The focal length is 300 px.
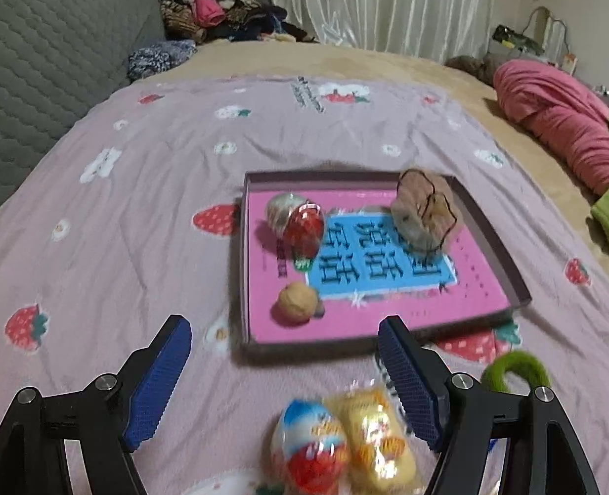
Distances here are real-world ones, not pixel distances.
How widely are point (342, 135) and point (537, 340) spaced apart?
433mm

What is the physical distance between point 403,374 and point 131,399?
0.083 meters

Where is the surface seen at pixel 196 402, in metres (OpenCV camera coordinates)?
(-0.082, 0.122, 0.205)

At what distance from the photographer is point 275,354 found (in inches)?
9.55

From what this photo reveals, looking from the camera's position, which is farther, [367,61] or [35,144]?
[367,61]

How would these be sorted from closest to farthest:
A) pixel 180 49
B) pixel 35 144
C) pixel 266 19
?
pixel 35 144
pixel 180 49
pixel 266 19

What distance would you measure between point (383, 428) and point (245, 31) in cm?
182.2

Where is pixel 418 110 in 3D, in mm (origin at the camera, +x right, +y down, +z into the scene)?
(277, -325, 645)

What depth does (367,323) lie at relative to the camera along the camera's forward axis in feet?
0.902

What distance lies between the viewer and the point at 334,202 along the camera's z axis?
38.8cm

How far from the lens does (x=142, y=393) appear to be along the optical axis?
0.069 meters

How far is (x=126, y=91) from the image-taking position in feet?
2.082

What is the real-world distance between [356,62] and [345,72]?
8.21 inches

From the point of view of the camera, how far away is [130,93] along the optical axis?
62.4 cm

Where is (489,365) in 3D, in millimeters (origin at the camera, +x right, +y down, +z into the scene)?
(183, 116, 244)

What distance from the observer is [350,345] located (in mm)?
241

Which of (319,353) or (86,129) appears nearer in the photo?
(319,353)

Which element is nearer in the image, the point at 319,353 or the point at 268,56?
the point at 319,353

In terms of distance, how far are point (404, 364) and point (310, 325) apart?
183 millimetres

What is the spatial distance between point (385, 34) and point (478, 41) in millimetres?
1079

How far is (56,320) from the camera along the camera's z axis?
22.1 cm

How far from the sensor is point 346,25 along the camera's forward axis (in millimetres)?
1922

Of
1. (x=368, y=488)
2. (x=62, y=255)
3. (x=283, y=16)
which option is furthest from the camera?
(x=283, y=16)
